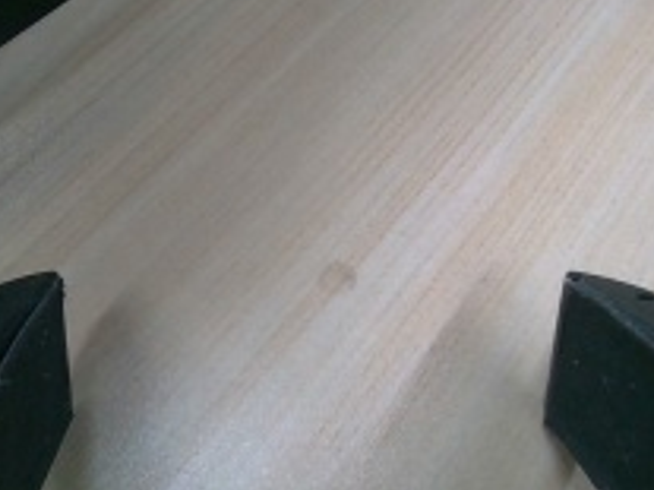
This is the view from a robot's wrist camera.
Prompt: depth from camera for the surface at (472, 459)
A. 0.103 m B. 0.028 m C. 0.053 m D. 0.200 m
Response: A. 0.103 m

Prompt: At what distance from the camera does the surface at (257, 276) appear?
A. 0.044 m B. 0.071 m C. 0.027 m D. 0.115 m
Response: D. 0.115 m

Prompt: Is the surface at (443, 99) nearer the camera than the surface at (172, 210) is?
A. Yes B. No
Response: B. No

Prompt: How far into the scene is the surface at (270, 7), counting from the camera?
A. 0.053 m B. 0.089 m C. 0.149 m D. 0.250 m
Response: C. 0.149 m

